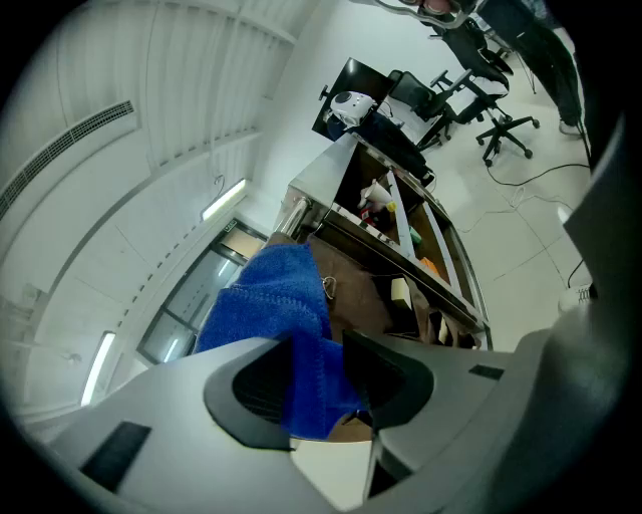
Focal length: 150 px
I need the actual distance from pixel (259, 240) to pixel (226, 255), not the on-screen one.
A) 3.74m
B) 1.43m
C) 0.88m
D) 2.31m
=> C
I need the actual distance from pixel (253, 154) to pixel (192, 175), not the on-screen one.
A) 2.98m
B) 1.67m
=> B
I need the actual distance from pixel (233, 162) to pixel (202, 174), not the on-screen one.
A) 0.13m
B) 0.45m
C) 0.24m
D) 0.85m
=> D
